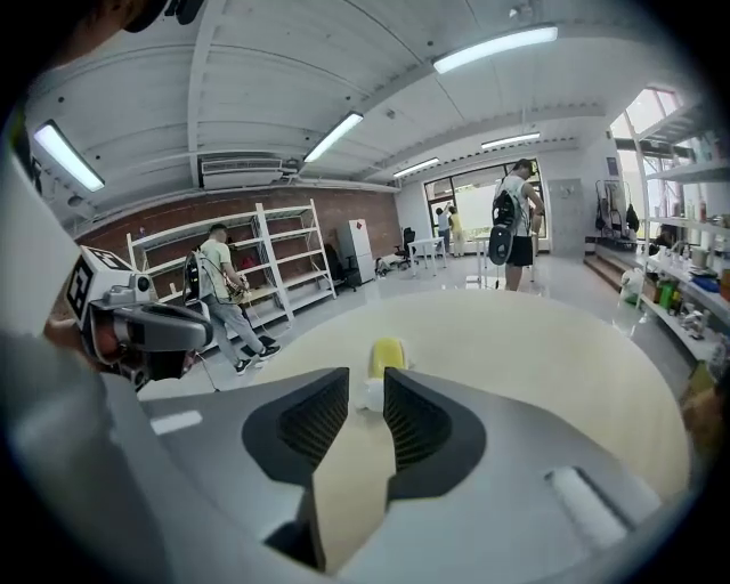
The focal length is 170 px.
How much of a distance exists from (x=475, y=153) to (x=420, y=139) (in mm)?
2122

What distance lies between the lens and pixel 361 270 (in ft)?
13.452

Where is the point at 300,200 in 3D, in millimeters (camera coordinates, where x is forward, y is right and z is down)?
(3586, -1510, -1996)

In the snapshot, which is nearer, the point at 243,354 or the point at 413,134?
the point at 243,354

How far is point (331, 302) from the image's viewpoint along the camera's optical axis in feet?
11.129

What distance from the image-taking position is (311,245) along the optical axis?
3.827 metres

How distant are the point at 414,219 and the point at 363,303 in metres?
3.991

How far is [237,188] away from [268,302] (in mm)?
2320

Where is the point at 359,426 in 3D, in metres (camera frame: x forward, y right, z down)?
(0.251, -0.011, 0.243)

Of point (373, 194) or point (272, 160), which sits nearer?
point (272, 160)

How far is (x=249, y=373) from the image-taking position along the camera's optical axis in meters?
1.574

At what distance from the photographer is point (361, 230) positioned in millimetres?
4046

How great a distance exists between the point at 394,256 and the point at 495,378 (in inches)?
213.12

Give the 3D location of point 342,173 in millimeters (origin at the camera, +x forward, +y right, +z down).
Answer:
(4232, -642, -3113)

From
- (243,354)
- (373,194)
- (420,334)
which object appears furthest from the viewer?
(373,194)

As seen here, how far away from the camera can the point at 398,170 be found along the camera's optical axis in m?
4.356

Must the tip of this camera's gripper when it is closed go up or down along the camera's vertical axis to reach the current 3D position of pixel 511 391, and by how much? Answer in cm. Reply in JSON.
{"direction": "down", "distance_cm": 13.9}

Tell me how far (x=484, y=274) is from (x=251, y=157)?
4.735 metres

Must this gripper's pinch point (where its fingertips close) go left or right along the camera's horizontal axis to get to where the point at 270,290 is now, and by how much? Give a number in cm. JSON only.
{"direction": "left", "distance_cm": 152.5}

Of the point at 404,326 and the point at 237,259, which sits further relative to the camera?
the point at 237,259

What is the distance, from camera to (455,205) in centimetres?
483.3

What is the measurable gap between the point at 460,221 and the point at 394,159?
274.6 centimetres

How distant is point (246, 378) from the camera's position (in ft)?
4.918

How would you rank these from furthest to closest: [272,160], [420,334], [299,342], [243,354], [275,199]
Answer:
1. [275,199]
2. [272,160]
3. [243,354]
4. [299,342]
5. [420,334]

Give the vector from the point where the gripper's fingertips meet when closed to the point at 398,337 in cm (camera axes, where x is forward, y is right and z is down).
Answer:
(39.5, 10.5, 9.9)

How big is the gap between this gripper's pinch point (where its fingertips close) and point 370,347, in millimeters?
399

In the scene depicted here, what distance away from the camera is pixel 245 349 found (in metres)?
2.064
